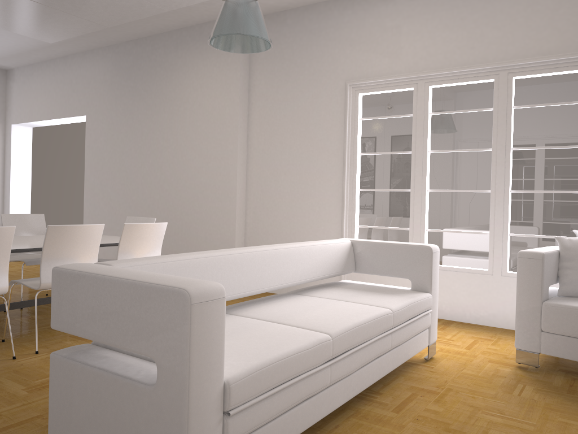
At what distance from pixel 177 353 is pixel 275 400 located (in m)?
0.57

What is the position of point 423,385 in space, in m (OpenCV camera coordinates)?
(0.85, 1.14, 3.18)

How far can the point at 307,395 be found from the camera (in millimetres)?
2215

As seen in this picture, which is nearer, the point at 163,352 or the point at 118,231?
the point at 163,352

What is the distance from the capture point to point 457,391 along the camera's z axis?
121 inches

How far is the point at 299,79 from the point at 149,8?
1.90 metres

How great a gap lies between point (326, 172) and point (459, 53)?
1.89 meters

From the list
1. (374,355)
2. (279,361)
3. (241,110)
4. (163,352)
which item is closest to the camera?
(163,352)

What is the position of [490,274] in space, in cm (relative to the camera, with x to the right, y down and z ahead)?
(194, 65, 481)

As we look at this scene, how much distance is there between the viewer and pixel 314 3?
594 cm

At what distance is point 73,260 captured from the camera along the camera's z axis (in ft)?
12.5

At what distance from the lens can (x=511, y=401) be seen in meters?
2.95

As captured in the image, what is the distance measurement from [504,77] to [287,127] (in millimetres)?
2510

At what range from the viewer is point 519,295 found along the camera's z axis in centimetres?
361

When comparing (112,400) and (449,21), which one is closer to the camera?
(112,400)

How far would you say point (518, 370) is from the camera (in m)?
3.52

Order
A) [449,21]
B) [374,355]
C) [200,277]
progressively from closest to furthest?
[200,277] → [374,355] → [449,21]

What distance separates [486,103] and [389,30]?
134cm

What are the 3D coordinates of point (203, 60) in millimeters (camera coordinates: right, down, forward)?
(-1142, -1945, 6685)

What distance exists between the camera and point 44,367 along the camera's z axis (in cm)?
333

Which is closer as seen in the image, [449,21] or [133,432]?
[133,432]

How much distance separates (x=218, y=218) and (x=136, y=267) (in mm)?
4289

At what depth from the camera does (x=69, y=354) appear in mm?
2024
